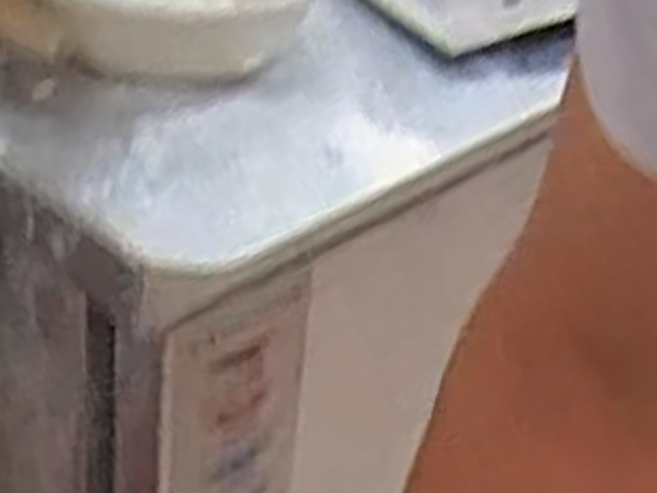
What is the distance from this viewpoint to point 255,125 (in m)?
0.789

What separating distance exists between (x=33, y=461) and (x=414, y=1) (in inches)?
16.04

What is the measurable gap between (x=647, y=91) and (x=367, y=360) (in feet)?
1.932

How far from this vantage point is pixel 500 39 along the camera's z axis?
2.873 ft

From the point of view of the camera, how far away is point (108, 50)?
0.783 meters

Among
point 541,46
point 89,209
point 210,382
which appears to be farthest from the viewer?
point 541,46

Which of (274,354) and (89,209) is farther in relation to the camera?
(274,354)

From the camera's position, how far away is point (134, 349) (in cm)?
75.4

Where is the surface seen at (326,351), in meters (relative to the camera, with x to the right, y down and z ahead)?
(-0.002, 0.066, 0.854)

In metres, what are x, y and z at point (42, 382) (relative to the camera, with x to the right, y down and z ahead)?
(-0.184, 0.087, 0.861)

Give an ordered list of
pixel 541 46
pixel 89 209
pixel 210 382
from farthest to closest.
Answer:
pixel 541 46 → pixel 210 382 → pixel 89 209

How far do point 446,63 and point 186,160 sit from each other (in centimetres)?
19.8

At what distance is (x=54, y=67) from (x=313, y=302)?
0.679 ft

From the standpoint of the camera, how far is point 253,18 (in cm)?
80.2

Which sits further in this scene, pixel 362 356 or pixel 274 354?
pixel 362 356

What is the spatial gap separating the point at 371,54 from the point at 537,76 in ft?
0.348

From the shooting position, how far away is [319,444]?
2.973 feet

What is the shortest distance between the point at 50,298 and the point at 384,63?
0.252 meters

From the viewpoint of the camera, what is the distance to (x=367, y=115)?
803mm

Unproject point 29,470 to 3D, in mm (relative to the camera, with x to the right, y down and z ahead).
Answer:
(-208, 156, 938)

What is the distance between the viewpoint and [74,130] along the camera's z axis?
0.748 meters

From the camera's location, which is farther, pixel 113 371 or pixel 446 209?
pixel 446 209

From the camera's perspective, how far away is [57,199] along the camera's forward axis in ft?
2.336
